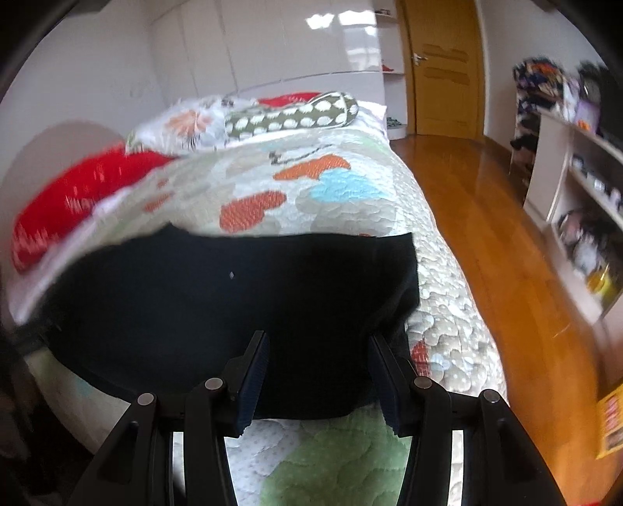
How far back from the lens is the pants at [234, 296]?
The camera is 174 mm from the pants at [234, 296].

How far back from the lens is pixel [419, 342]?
The camera is 150 mm from pixel [419, 342].

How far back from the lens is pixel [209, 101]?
The camera is 712 mm from pixel [209, 101].

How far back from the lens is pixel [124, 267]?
The camera is 214 mm from pixel [124, 267].

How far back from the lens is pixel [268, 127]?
The camera is 607 mm from pixel [268, 127].

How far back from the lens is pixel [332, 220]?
The camera is 250 mm from pixel [332, 220].

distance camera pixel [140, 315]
Around 170 mm.

